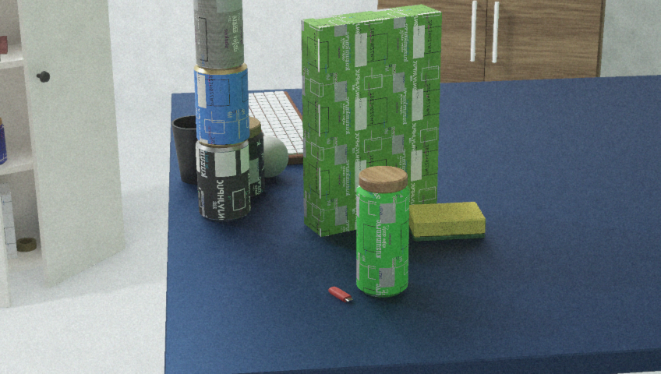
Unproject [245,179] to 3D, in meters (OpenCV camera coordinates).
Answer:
(-0.119, -0.010, 1.761)

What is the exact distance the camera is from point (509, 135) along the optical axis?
2114mm

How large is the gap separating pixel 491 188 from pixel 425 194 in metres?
0.152

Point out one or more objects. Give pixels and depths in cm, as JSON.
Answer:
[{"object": "can", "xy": [223, 181], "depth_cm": 174.1}, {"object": "box", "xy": [368, 107], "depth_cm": 168.1}]

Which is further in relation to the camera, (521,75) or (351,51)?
(521,75)

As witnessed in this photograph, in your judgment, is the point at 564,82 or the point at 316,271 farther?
the point at 564,82

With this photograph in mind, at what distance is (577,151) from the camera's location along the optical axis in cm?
203.5

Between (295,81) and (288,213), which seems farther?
(295,81)

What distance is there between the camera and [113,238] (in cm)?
331.9

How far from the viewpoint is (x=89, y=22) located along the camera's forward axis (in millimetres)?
3085

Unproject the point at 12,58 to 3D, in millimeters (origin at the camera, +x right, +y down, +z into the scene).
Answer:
(-786, -319, 3090)

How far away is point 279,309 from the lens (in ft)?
4.950

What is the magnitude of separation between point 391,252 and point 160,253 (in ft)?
6.268

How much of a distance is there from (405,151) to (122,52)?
2.917 meters

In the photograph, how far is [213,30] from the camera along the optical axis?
1.667 m

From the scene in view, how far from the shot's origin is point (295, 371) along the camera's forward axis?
137.1cm

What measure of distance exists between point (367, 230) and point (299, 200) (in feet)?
1.139

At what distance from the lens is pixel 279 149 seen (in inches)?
74.84
